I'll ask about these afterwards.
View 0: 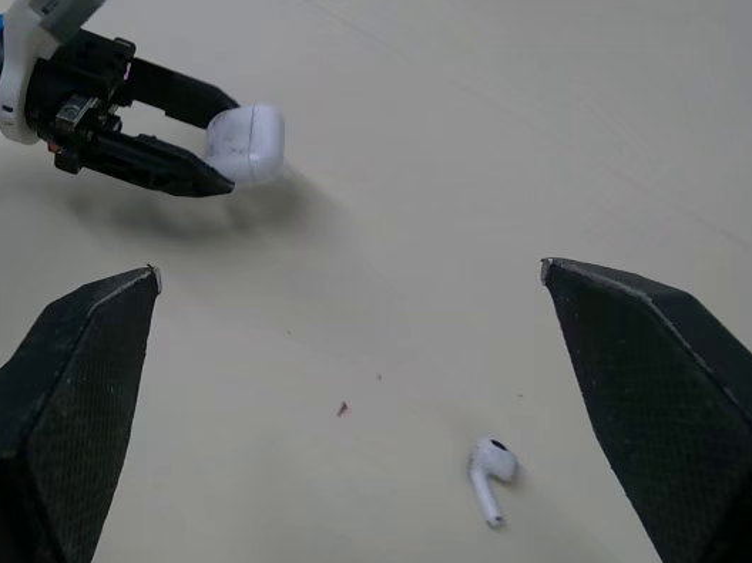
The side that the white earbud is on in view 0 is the left.
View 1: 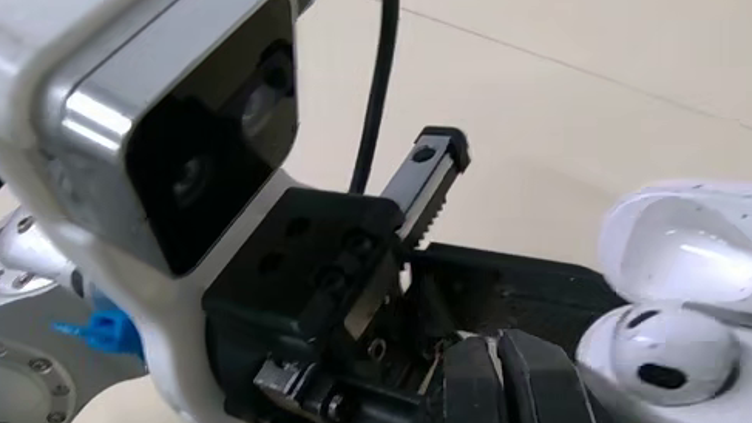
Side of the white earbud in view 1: right.
